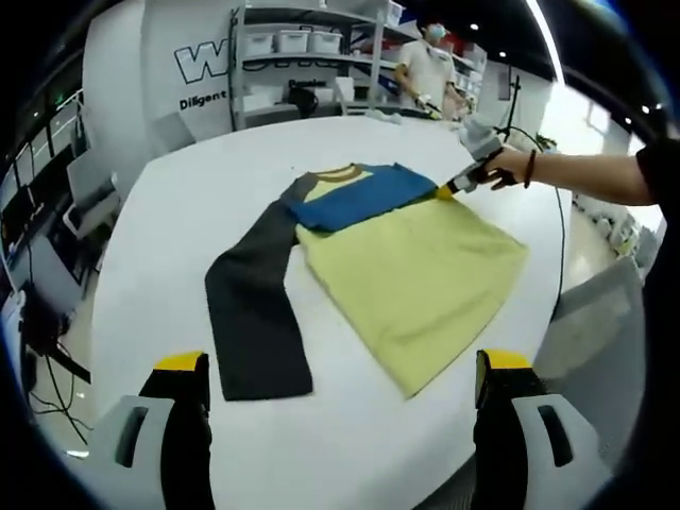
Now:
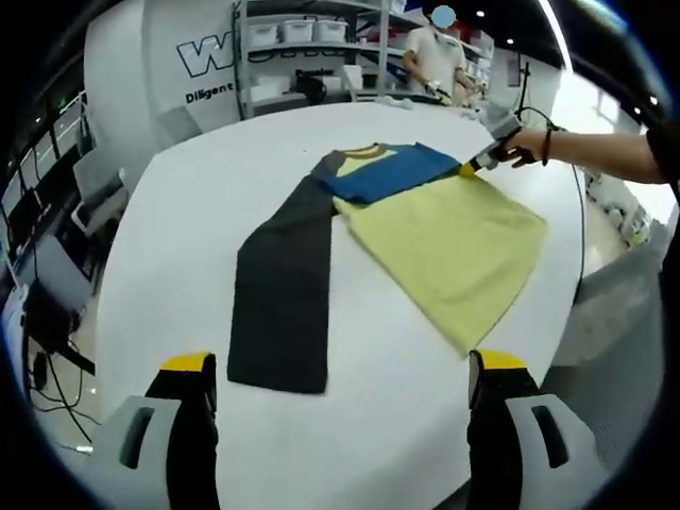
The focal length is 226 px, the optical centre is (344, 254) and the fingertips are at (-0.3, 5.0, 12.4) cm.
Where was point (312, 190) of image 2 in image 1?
[278, 217]
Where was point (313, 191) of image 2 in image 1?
[278, 218]
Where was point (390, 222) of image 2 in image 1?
[351, 253]
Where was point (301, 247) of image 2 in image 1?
[260, 277]
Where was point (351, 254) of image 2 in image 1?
[307, 287]
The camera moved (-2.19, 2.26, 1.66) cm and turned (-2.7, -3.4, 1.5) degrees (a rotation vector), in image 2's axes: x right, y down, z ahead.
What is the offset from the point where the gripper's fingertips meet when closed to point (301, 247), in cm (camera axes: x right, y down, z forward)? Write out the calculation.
Match in image 1: (260, 277)
Lens distortion: too large to triangulate
Depth: about 26.8 cm
Right of the camera = (x - centre x) * depth / focal length = (301 - 344) * 26.8 / 226 = -5.1 cm
Down from the camera = (y - centre y) * depth / focal length = (247 - 254) * 26.8 / 226 = -0.8 cm
Offset = (right, down, depth) - fingertips = (-5.1, -0.8, 26.8) - (-0.3, 5.0, 12.4) = (-4.8, -5.8, 14.4) cm
Between the fingers? no
